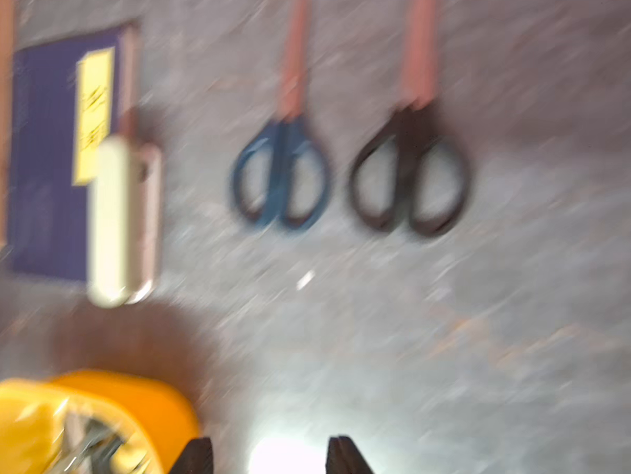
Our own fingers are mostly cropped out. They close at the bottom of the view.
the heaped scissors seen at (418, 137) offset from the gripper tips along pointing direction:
150 mm
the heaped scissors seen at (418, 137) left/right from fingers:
right: 87 mm
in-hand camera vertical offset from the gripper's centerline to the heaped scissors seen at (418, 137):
up: 57 mm
